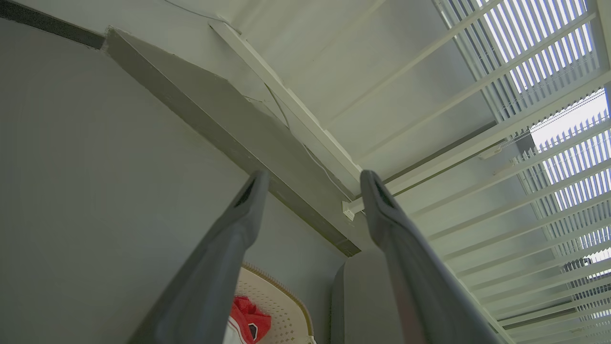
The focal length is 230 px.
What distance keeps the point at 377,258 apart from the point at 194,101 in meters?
0.713

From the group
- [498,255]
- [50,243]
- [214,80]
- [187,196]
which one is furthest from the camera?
[498,255]

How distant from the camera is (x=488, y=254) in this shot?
44.01 inches

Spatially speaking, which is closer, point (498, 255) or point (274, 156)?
point (274, 156)

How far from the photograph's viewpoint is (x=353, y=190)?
118.0cm

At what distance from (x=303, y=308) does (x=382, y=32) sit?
915 mm

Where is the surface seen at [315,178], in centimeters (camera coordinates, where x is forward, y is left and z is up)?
(99.9, -4.8, -6.2)

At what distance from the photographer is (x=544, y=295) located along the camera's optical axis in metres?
1.181

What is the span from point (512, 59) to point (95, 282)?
1140 mm

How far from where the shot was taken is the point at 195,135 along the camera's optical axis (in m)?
0.713

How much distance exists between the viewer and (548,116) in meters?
0.787

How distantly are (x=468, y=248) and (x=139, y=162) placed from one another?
1.399 meters

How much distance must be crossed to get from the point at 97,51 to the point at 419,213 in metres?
1.280

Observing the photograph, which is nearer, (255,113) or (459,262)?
(255,113)

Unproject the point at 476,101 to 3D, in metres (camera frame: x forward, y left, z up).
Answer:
(0.863, -0.653, 0.240)

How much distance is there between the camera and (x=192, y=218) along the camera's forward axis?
0.568 metres

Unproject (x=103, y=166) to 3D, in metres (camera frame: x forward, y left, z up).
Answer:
(0.472, 0.421, -0.006)

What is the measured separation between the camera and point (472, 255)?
1.128m

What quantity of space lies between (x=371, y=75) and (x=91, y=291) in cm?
100.6

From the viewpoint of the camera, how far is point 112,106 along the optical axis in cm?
55.6

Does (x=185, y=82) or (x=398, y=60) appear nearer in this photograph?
(x=185, y=82)

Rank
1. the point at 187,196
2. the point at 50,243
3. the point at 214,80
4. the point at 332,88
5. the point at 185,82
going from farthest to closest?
the point at 332,88
the point at 214,80
the point at 185,82
the point at 187,196
the point at 50,243

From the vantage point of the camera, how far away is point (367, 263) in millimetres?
700
